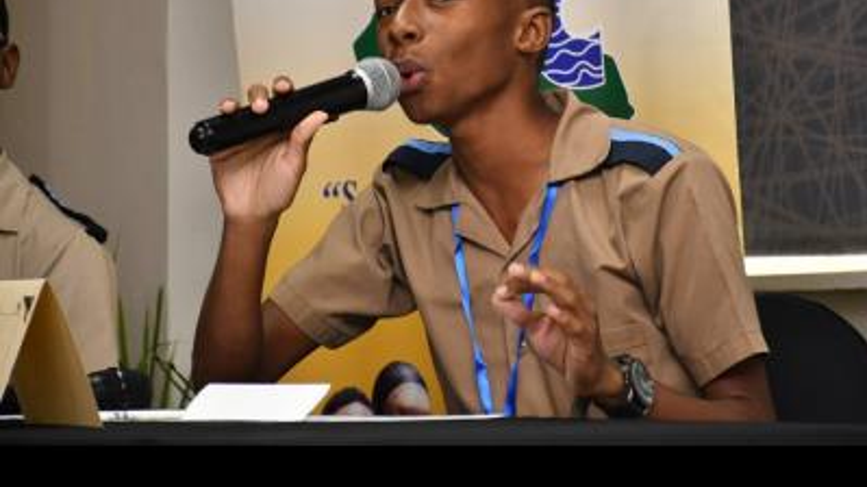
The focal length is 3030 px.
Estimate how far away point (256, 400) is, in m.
2.626
